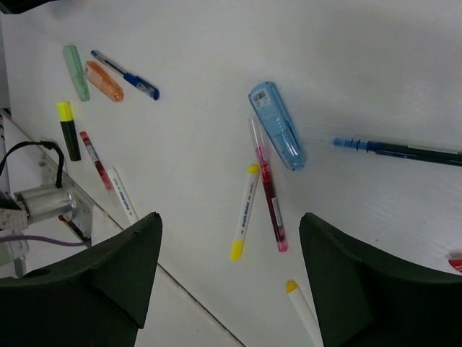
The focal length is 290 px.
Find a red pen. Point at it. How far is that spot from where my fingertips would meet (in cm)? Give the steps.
Where the fingertips would meet: at (230, 218), depth: about 14.9 cm
Red pen: at (255, 128), depth: about 28.2 cm
Ahead = object depth - fingertip depth = 28.2 - 14.9 = 13.3 cm
Right of the fingertips: about 2.2 cm
Down from the fingertips: about -7.0 cm
Straight-line distance = sqrt(ahead^2 + right^2 + down^2) = sqrt(13.3^2 + 2.2^2 + (-7.0)^2) = 15.2 cm
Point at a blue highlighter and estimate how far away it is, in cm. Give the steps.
Location: (267, 103)
Edges: (258, 84), (298, 169)
Size in the image = sqrt((298 - 258)^2 + (169 - 84)^2) = 94 px
True size: about 8.6 cm
Depth = focal length * true size / size in the image = 290 * 8.6 / 94 = 26.5 cm
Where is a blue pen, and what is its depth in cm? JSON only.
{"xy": [141, 84], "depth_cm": 35.9}
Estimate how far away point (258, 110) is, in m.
0.263
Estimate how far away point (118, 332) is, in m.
0.092
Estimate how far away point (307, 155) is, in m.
0.258
